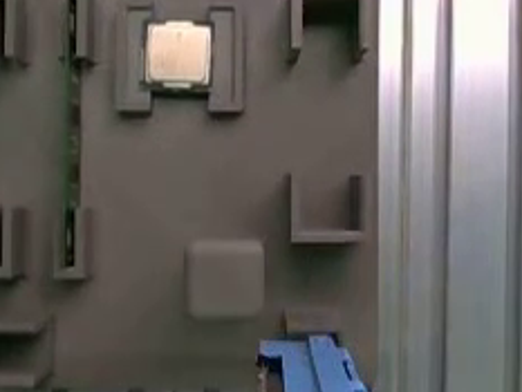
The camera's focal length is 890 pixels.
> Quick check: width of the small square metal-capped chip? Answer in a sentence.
For the small square metal-capped chip, the width is 3.3 centimetres.
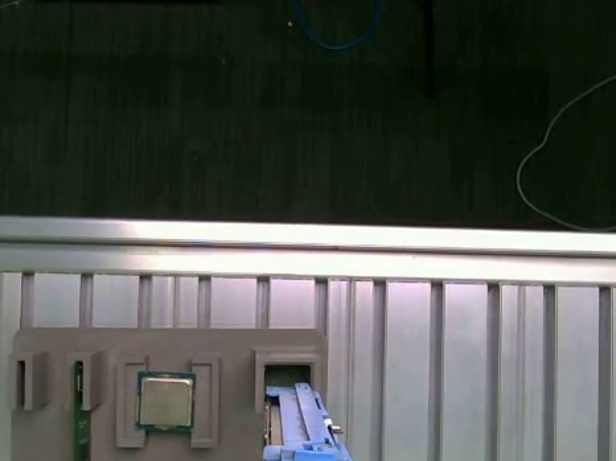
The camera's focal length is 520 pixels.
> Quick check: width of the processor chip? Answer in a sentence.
For the processor chip, the width is 3.3 centimetres.
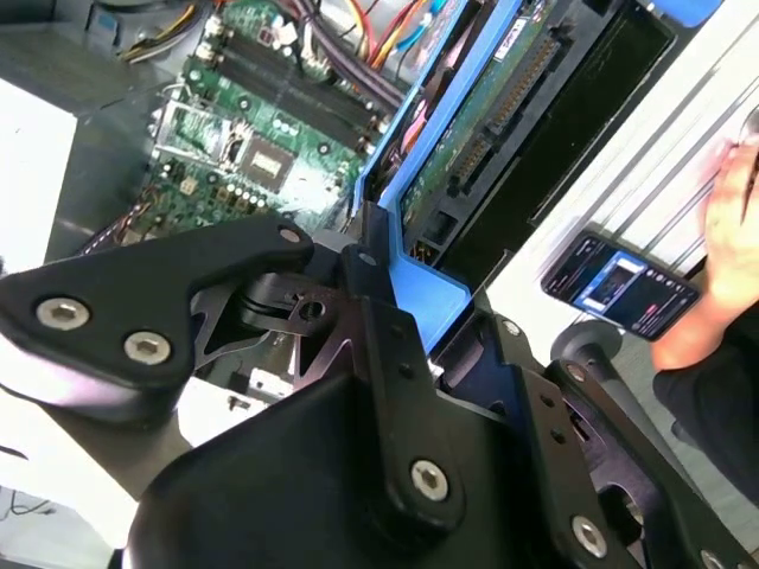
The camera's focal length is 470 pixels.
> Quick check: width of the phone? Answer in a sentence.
For the phone, the width is 7.7 centimetres.
